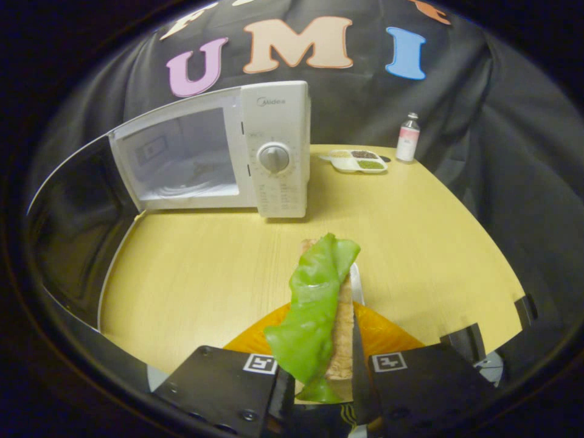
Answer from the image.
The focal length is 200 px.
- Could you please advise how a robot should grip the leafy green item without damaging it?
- Gently, with light pressure
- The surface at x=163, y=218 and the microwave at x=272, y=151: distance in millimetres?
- approx 333 mm
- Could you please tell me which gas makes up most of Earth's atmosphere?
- Nitrogen
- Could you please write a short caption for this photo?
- A gripper holds a leafy green item above a wooden table, facing an open white microwave.
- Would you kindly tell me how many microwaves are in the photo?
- There is one microwave.
